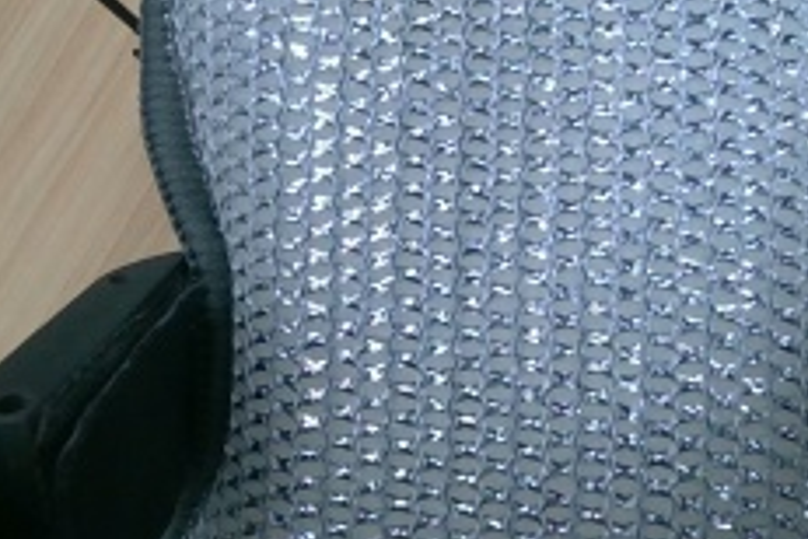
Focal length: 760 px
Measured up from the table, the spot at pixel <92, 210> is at 0.0 inches.
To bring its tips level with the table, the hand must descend 5.7 inches.
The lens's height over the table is 10.0 inches.
